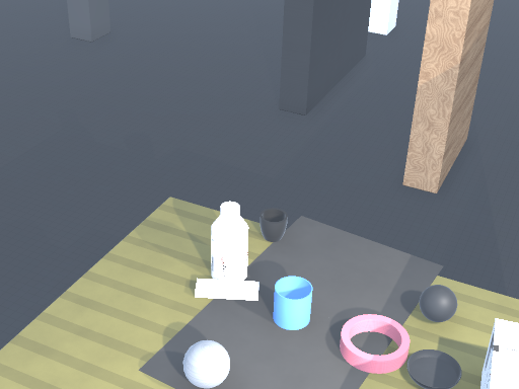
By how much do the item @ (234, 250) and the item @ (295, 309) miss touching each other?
Approx. 9 cm
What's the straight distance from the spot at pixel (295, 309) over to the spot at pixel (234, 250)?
Approx. 14 cm
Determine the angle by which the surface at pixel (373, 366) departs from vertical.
Approx. 1°
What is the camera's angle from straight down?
Approx. 58°
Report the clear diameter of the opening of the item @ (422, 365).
Approx. 7 cm
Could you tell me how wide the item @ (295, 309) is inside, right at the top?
Approx. 5 cm
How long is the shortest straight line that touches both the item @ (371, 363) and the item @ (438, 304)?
Approx. 5 cm
